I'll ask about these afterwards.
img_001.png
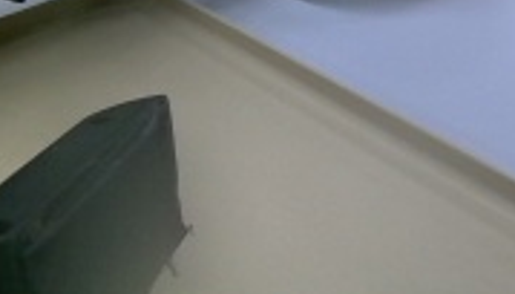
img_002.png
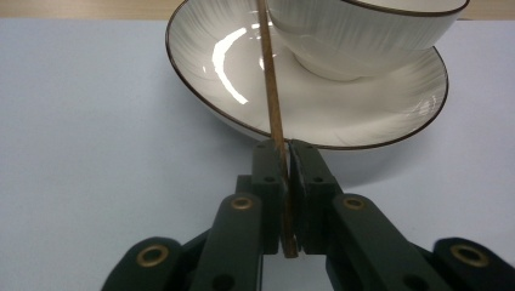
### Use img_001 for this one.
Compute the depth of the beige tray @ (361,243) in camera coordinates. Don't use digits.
Two hundred thirty-seven millimetres

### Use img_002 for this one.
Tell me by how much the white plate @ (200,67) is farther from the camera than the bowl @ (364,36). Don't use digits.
Forty-three millimetres

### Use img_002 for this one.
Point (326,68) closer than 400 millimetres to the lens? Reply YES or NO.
YES

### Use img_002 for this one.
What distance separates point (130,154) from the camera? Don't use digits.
One hundred forty-four millimetres

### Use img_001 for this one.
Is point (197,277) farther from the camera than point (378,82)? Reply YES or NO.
NO

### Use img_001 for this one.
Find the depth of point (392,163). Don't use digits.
Two hundred sixty-six millimetres

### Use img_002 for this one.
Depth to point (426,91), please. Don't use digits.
One hundred sixty-five millimetres

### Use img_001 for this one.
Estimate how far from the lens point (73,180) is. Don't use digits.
Seventy-five millimetres

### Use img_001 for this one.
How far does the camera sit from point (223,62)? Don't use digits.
Three hundred forty-one millimetres

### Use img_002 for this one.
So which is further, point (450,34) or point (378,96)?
Point (450,34)

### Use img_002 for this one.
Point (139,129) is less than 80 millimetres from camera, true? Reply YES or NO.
NO

